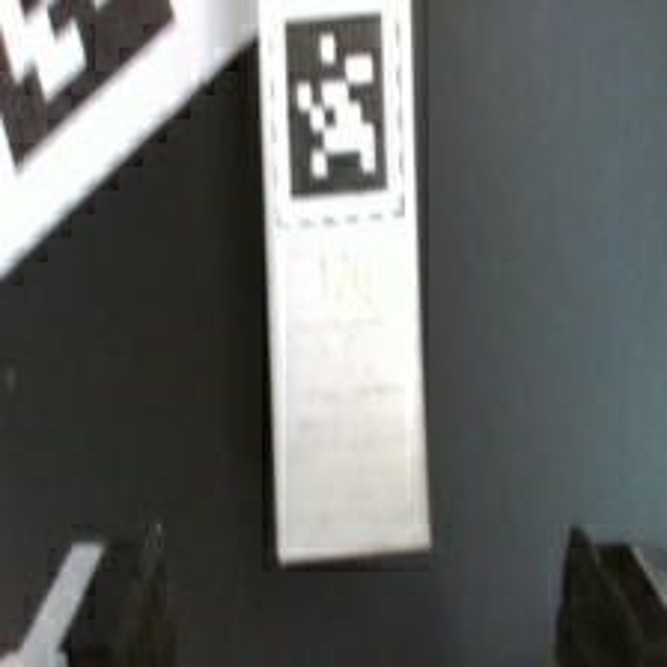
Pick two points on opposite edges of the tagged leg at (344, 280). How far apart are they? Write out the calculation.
Actual size: about 3.0 cm
Edges: (269, 283), (418, 278)
Size in pixels = sqrt((418 - 269)^2 + (283 - 278)^2) = 149 px
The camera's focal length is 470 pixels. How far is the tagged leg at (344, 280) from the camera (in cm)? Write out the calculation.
Distance from the camera = focal length * actual size / size in pixels = 470 * 3.0 / 149 = 9.5 cm
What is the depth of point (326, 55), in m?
0.094
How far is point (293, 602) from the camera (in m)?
0.124
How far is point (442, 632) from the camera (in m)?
0.124
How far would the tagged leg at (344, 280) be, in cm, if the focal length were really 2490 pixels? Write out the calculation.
Distance from the camera = focal length * actual size / size in pixels = 2490 * 3.0 / 149 = 50.1 cm
